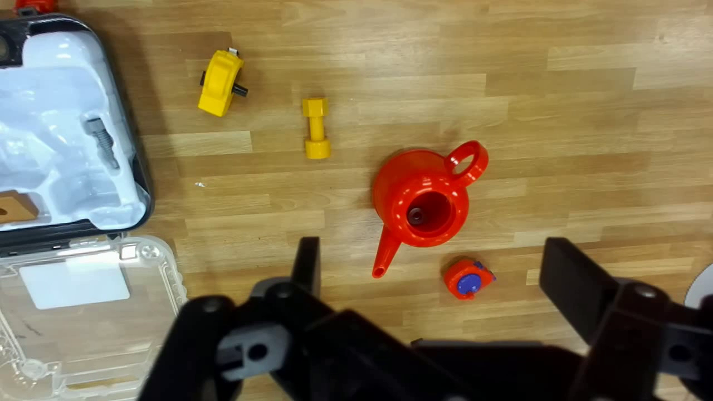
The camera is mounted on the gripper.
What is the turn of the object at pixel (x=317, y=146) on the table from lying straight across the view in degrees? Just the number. 90
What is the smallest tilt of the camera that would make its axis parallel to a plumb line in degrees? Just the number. 24
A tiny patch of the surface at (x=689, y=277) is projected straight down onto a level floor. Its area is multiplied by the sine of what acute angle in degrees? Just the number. 90
